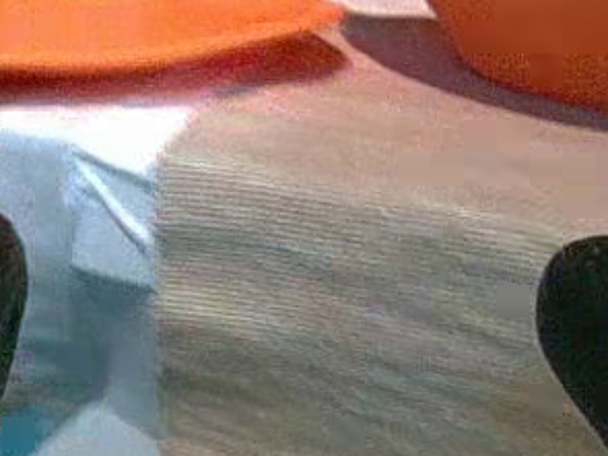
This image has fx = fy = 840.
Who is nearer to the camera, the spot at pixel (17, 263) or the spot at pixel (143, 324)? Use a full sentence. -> Of the two, the spot at pixel (17, 263) and the spot at pixel (143, 324), the one nearest the camera is the spot at pixel (17, 263).
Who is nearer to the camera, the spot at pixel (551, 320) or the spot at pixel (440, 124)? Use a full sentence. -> Of the two, the spot at pixel (551, 320) and the spot at pixel (440, 124), the one nearest the camera is the spot at pixel (551, 320).
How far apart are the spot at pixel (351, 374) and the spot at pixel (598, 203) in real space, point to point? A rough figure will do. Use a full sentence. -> The straight-line distance between the spot at pixel (351, 374) and the spot at pixel (598, 203) is 7 cm.
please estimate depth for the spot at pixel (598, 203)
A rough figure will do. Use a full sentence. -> The z-distance from the camera to the spot at pixel (598, 203) is 19 cm.
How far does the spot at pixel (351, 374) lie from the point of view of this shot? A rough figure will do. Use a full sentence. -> The distance from the camera to the spot at pixel (351, 374) is 20 cm.
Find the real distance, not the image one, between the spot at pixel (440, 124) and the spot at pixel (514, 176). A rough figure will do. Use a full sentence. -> In the real scene, the spot at pixel (440, 124) and the spot at pixel (514, 176) are separated by 4 cm, point to point.
